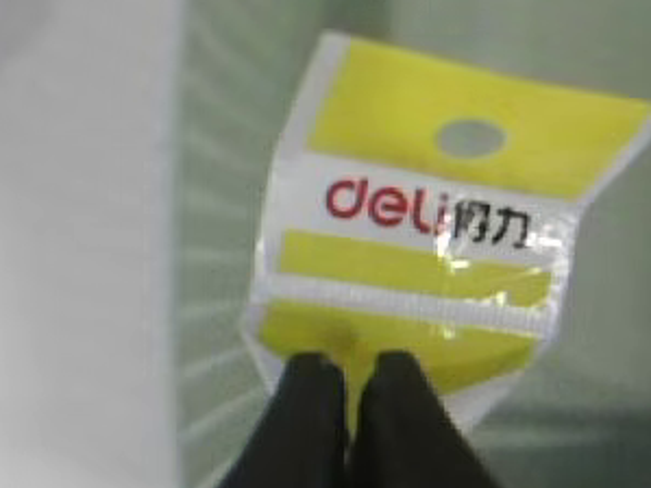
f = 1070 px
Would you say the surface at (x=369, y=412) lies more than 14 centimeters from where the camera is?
No.
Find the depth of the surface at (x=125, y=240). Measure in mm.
Approximately 291 millimeters.
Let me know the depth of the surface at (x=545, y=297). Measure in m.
Approximately 0.148 meters.
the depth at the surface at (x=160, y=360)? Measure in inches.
Approximately 11.4 inches.
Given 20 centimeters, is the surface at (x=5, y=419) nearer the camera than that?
No.
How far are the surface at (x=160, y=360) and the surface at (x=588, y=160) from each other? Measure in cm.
Approximately 17.2 centimeters.
